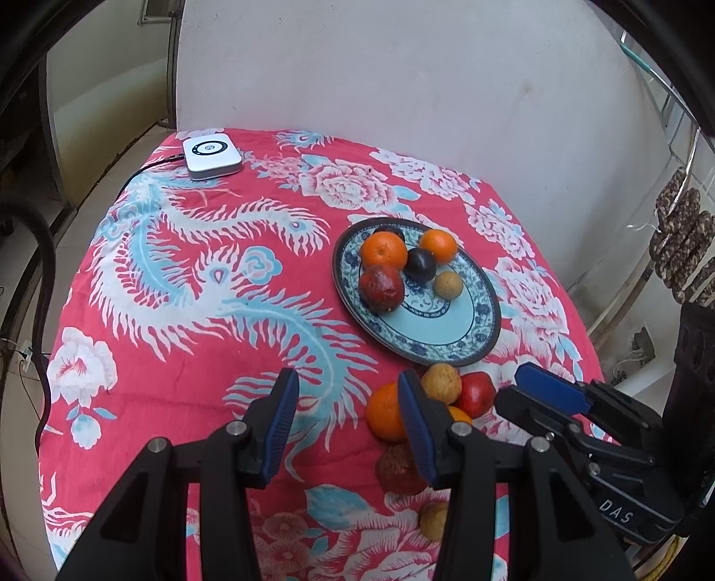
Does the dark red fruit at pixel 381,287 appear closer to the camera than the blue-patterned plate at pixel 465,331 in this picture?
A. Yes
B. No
A
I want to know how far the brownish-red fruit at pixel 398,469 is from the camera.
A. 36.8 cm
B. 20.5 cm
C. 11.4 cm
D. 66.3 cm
C
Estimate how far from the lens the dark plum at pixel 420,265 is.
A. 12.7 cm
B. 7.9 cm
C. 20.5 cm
C
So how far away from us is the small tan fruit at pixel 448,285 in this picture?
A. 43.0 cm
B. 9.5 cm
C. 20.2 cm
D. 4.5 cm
C
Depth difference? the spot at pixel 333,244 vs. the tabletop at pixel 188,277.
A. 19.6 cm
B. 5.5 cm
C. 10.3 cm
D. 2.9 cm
B
